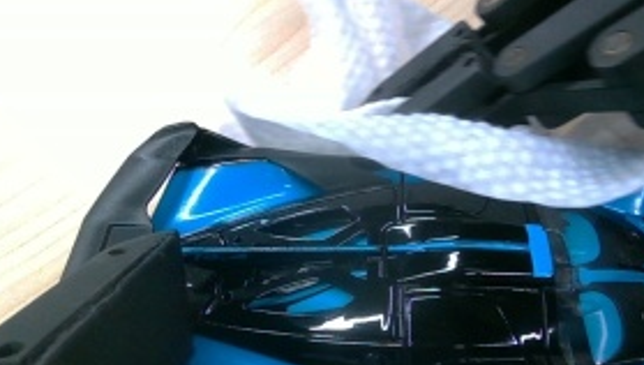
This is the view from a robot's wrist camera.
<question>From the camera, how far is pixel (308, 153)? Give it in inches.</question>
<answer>About 4.1 inches.</answer>
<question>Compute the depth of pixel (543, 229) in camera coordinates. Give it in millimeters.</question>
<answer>About 88 millimeters.</answer>
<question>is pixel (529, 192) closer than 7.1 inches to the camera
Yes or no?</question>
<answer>Yes.</answer>
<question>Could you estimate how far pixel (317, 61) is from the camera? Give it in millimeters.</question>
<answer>About 142 millimeters.</answer>
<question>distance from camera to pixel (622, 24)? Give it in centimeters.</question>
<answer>About 8.3 centimeters.</answer>
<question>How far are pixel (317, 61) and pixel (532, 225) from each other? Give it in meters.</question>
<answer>About 0.079 meters.</answer>
